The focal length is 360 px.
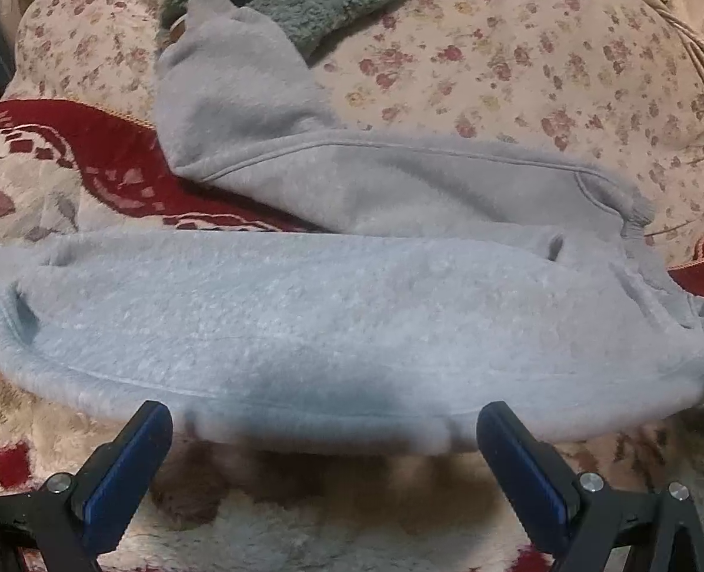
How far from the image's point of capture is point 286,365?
0.584ft

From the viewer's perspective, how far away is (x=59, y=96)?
364 millimetres

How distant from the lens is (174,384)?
15.3 cm

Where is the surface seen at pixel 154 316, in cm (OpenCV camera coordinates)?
(-12.0, 1.8, 19.7)

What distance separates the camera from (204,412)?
0.465 ft

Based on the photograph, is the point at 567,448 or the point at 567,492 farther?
the point at 567,448

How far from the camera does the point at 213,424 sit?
0.139 m

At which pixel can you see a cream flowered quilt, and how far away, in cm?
[504, 56], 39.1 cm

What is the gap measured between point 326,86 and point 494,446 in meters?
0.422

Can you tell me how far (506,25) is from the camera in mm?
376

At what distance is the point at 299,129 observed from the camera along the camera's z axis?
1.127 ft

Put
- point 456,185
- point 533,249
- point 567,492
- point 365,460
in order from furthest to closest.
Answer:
1. point 456,185
2. point 533,249
3. point 365,460
4. point 567,492

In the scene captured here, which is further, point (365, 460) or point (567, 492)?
point (365, 460)

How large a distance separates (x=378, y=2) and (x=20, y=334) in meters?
0.493

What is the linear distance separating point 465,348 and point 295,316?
0.106 meters

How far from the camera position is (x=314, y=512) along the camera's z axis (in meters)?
0.132

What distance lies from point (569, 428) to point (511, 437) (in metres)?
0.103

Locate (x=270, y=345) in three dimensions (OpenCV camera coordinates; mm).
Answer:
(-43, 31, 187)
